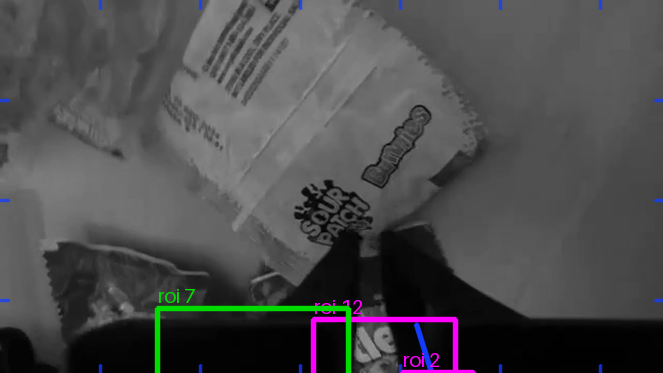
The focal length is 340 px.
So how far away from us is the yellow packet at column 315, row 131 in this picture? The depth is 0.09 m.
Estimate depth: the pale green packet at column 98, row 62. Around 0.10 m.
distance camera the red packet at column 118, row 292 Estimated at 0.13 m.
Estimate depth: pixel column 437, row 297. 0.06 m from the camera.
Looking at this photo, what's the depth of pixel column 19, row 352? I'd say 0.16 m.
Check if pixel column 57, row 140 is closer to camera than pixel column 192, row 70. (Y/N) N
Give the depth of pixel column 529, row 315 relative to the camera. Estimated at 0.11 m.
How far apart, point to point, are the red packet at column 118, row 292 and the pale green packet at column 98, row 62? My estimate is 0.08 m.
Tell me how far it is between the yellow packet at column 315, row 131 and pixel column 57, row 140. Somewhere around 0.10 m.
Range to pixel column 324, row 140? It's 0.09 m away.
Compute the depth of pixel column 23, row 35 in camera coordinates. 0.10 m.
